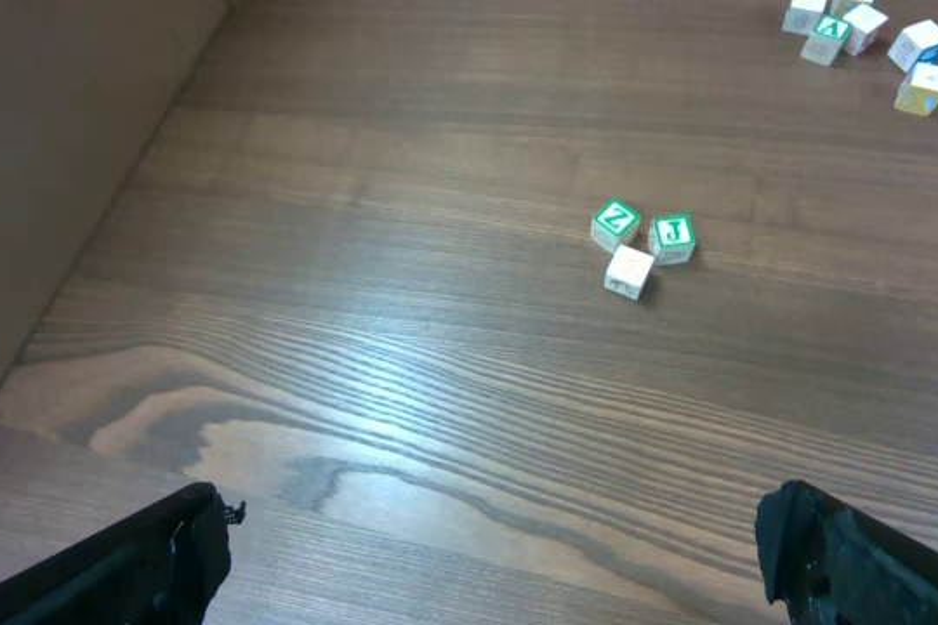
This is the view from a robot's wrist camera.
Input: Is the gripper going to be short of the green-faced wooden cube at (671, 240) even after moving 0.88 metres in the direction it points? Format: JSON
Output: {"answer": false}
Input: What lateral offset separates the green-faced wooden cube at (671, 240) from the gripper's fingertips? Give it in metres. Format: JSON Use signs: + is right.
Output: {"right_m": 0.138}
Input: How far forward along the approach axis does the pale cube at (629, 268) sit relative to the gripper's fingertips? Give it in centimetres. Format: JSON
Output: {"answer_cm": 35.4}
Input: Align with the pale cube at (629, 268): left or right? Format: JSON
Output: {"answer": "right"}
